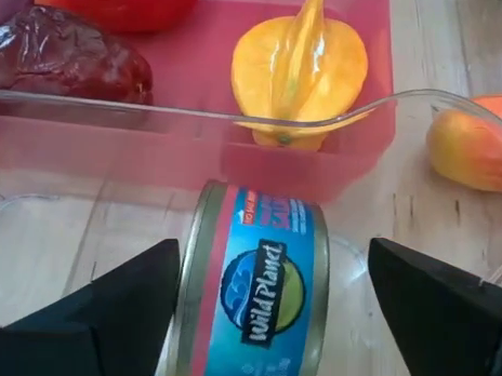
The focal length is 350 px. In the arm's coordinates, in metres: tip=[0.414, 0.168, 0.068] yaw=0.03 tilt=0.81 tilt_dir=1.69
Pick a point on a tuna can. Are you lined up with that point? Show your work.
Tuna can: at (261, 281)
Spot straight below the gripper: (279, 253)
Offset right in the image ~ -0.005 m
Offset up in the image ~ -0.011 m
Image right, in the arm's axes = (cos(yaw), sin(yaw)) = (cos(0.03), sin(0.03)) = (1.000, 0.030)
Image up, in the arm's axes = (-sin(yaw), cos(yaw)) = (-0.030, 1.000)
Move = offset right * image right + offset up * image up = -0.005 * (1.000, 0.030) + (-0.011) * (-0.030, 1.000) = (-0.005, -0.011) m
Goal = tip + move = (0.414, 0.168) + (-0.005, -0.011) = (0.409, 0.157) m
Length of the move = sqrt((-0.005)**2 + (-0.011)**2) = 0.012 m
Lined up (within 0.02 m)? 0.012 < 0.02, so yes
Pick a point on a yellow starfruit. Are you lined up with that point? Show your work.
Yellow starfruit: at (299, 65)
Spot straight below the gripper: (279, 253)
Offset right in the image ~ 0.013 m
Offset up in the image ~ 0.096 m
Image right, in the arm's axes = (cos(yaw), sin(yaw)) = (cos(0.03), sin(0.03)) = (1.000, 0.030)
Image up, in the arm's axes = (-sin(yaw), cos(yaw)) = (-0.030, 1.000)
Move = offset right * image right + offset up * image up = 0.013 * (1.000, 0.030) + 0.096 * (-0.030, 1.000) = (0.010, 0.096) m
Goal = tip + move = (0.414, 0.168) + (0.010, 0.096) = (0.424, 0.264) m
Length of the move = sqrt(0.010**2 + 0.096**2) = 0.097 m
Lined up (within 0.02 m)? 0.097 >= 0.02, so no
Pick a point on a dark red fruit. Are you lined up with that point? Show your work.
Dark red fruit: at (55, 65)
Spot straight below the gripper: (279, 253)
Offset right in the image ~ -0.100 m
Offset up in the image ~ 0.094 m
Image right, in the arm's axes = (cos(yaw), sin(yaw)) = (cos(0.03), sin(0.03)) = (1.000, 0.030)
Image up, in the arm's axes = (-sin(yaw), cos(yaw)) = (-0.030, 1.000)
Move = offset right * image right + offset up * image up = -0.100 * (1.000, 0.030) + 0.094 * (-0.030, 1.000) = (-0.103, 0.091) m
Goal = tip + move = (0.414, 0.168) + (-0.103, 0.091) = (0.311, 0.259) m
Length of the move = sqrt((-0.103)**2 + 0.091**2) = 0.137 m
Lined up (within 0.02 m)? 0.137 >= 0.02, so no
